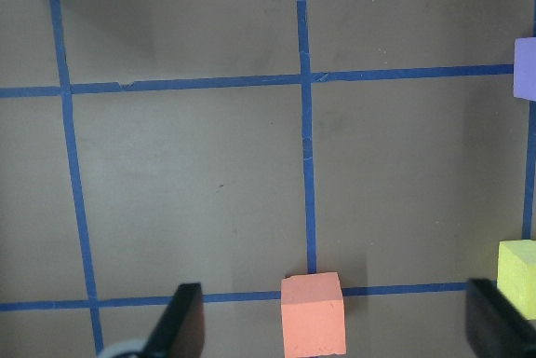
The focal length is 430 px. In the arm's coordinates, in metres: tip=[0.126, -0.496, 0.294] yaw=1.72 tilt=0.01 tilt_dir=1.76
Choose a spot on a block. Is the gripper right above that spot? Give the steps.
Block: at (313, 315)
Where the gripper would land: (308, 158)
Gap right in the picture ≈ 0.001 m
Gap up in the picture ≈ -0.147 m
Picture right, in the arm's axes = (cos(yaw), sin(yaw)) = (cos(1.72), sin(1.72)) = (-0.149, 0.989)
Picture up, in the arm's axes = (-sin(yaw), cos(yaw)) = (-0.989, -0.149)
Move = gap right × picture right + gap up × picture up = 0.001 × (-0.149, 0.989) + (-0.147) × (-0.989, -0.149) = (0.145, 0.023) m
Target = tip + move = (0.126, -0.496) + (0.145, 0.023) = (0.271, -0.473) m
Length of the move = √(0.145² + 0.023²) = 0.147 m
Lined up (within 0.02 m)? 0.147 ≥ 0.02, so no
